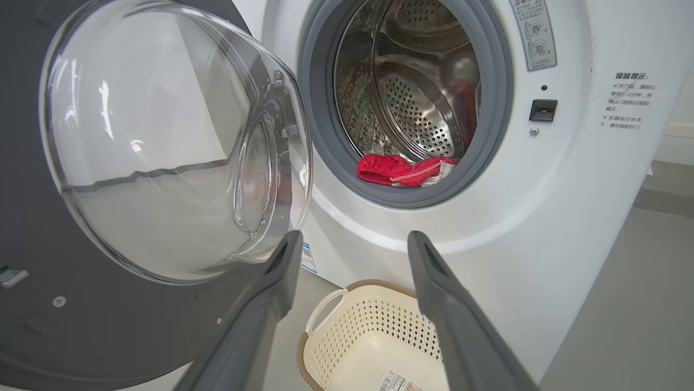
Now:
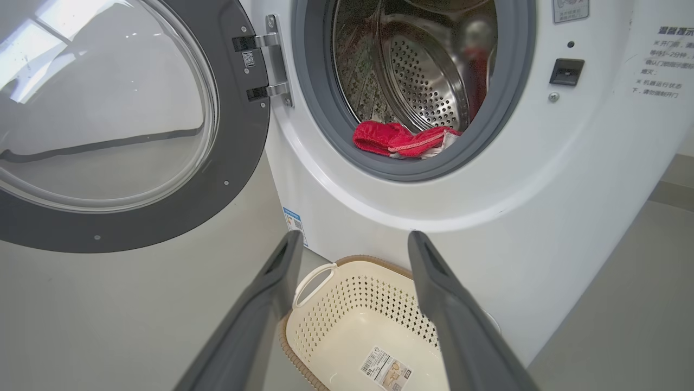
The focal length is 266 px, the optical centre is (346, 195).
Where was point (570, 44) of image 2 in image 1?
[544, 88]
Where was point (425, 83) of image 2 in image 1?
[419, 115]
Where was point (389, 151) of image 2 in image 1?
[391, 181]
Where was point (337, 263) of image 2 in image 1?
[348, 288]
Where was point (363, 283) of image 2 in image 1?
[374, 307]
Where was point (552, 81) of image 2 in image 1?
[531, 118]
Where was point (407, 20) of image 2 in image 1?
[398, 60]
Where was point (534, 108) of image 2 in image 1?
[519, 141]
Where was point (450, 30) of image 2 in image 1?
[438, 67]
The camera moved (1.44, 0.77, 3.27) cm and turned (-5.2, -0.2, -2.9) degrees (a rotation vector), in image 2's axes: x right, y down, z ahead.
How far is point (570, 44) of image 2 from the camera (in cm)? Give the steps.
Same point in image 1: (544, 88)
Lens distortion: too large to triangulate
Estimated depth: about 21.4 cm
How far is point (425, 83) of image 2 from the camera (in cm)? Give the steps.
Same point in image 1: (419, 115)
Lens distortion: small
Without the rotation = (419, 115) rotated by (5.2, 0.2, 2.9) degrees = (427, 92)
Shift in y = 92 - 83 = 9 px, too small to triangulate
Estimated depth: about 65.4 cm
